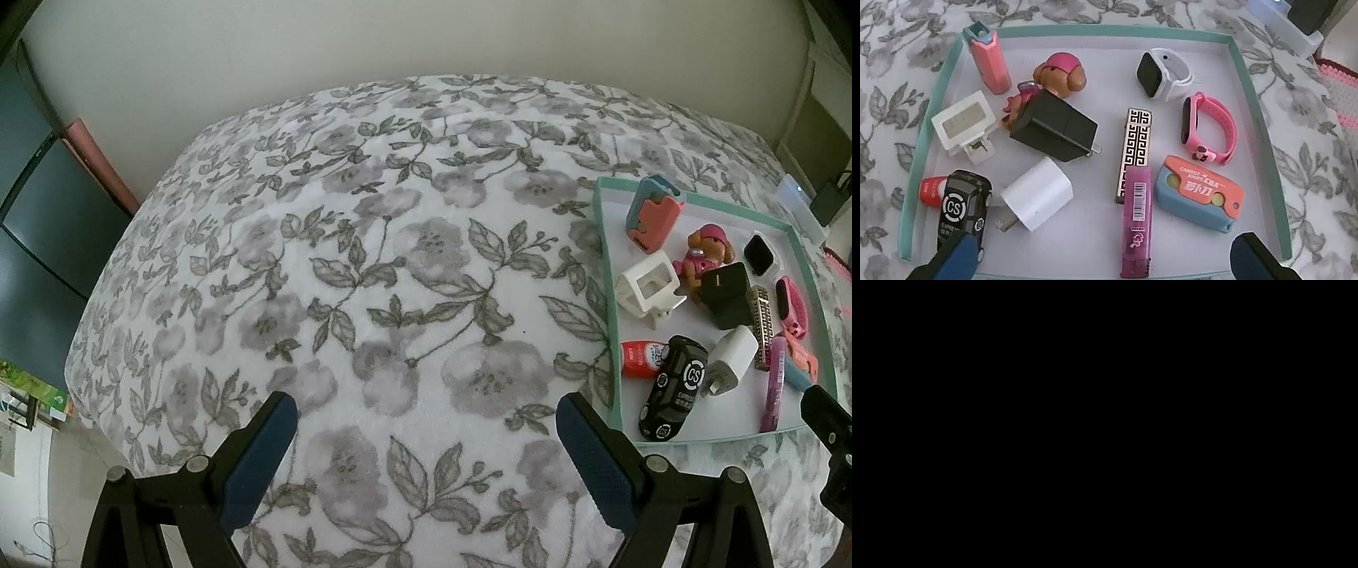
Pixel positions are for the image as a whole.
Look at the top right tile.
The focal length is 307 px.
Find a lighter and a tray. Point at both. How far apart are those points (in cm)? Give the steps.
Lighter: at (1136, 223), depth ~ 20.4 cm
Tray: at (1195, 178), depth ~ 22.0 cm
Gap across the image ~ 5.4 cm
Depth gap = 22.0 - 20.4 = 1.6 cm
Total distance = sqrt(gap across the image**2 + depth gap**2) = sqrt(5.4**2 + 1.6**2) = 5.6 cm
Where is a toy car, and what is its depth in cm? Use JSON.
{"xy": [961, 208], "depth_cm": 18.3}
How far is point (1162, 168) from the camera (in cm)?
22.7
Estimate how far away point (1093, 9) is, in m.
0.346
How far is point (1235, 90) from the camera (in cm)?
28.6
